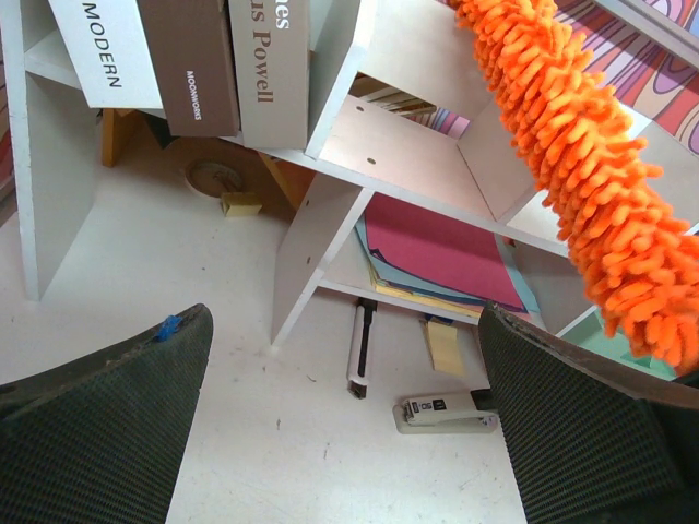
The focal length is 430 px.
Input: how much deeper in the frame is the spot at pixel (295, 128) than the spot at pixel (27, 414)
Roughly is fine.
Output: 219 mm.
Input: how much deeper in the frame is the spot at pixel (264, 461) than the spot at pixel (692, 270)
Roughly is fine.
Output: 172 mm.
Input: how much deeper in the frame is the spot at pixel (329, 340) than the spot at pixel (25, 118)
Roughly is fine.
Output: 259 mm.
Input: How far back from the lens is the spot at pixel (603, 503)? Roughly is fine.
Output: Approximately 78 mm.
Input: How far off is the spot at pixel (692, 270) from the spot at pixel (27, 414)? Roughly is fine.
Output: About 288 mm.
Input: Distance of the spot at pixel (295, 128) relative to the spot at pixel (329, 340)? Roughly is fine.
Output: My estimate is 314 mm.
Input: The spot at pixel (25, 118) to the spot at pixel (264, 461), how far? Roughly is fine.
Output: About 335 mm apart.
